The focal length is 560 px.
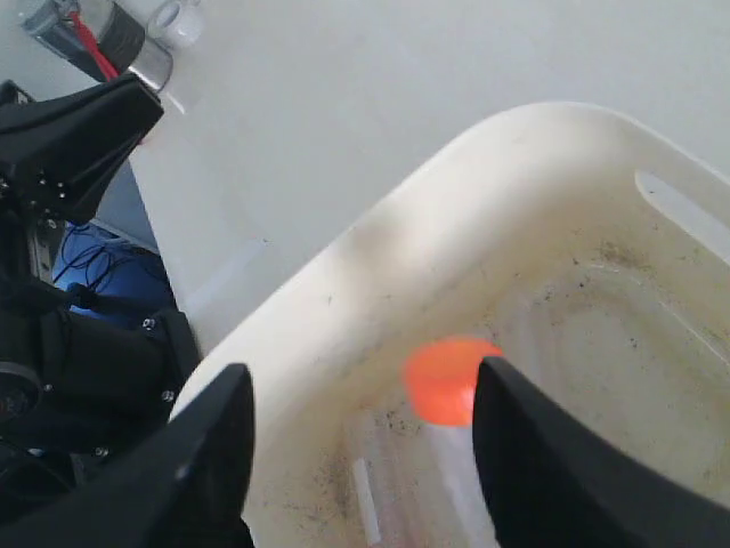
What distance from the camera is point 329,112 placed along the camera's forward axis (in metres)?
0.51

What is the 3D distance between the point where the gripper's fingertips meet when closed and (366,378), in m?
0.21

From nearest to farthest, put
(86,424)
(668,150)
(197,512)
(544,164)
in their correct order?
(197,512), (668,150), (544,164), (86,424)

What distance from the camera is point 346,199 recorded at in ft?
1.48

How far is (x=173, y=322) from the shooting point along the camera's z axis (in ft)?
1.52

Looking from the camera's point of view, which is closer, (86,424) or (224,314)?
(86,424)

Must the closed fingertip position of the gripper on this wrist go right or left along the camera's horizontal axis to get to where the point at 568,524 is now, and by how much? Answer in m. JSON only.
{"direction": "right", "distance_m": 0.026}

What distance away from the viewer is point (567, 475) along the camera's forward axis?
7.5 centimetres

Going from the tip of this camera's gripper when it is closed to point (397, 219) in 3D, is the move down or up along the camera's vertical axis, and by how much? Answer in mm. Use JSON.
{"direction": "up", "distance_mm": 46}

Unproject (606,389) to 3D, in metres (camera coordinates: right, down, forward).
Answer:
(0.129, 0.073, 0.301)

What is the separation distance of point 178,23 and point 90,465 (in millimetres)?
481

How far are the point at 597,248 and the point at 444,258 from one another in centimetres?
9.3

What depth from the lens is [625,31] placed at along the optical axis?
393 mm

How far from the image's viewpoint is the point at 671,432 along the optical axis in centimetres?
28.0

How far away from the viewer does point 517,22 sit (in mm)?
444

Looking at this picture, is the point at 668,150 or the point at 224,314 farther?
the point at 224,314

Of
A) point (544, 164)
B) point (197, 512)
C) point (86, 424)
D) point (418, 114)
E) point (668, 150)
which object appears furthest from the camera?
point (418, 114)

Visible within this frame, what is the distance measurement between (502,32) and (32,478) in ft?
1.56

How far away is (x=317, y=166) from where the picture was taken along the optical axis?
48.4 cm

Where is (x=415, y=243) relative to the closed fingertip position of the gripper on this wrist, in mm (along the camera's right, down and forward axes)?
(25, -36, 145)

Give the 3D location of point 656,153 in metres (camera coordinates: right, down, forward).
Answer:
(0.108, -0.036, 0.208)

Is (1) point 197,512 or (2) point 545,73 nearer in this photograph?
(1) point 197,512

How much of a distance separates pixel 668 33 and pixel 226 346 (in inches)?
13.62

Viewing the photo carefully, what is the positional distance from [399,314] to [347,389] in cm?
6.1

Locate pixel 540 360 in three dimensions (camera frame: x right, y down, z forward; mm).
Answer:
(101, 62, 323)

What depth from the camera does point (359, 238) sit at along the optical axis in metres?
0.25

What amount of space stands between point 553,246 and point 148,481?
0.28 m
